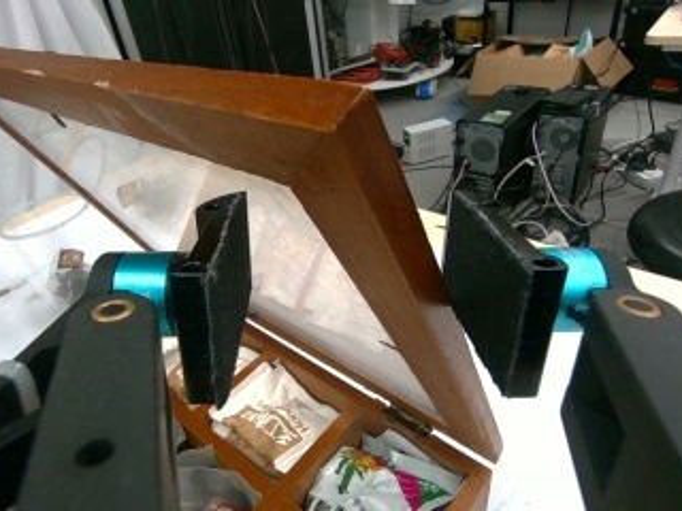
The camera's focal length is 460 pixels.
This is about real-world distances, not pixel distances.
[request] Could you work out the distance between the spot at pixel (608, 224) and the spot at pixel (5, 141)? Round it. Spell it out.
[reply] Two hundred eight centimetres
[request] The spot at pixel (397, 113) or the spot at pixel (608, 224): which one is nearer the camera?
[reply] The spot at pixel (608, 224)
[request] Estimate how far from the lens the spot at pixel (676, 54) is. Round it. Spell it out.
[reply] Two hundred twenty-six centimetres
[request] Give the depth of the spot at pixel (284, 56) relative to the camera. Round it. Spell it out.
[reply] Two hundred thirty-six centimetres
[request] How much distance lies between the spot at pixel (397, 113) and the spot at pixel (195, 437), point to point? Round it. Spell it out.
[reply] Two hundred sixty-eight centimetres
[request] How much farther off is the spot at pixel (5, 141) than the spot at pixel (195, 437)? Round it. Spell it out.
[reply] One hundred thirty-one centimetres
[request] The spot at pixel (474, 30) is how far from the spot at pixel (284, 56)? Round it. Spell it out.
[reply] One hundred thirty-one centimetres
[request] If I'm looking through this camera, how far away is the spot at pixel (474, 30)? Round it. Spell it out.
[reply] Two hundred ninety-three centimetres
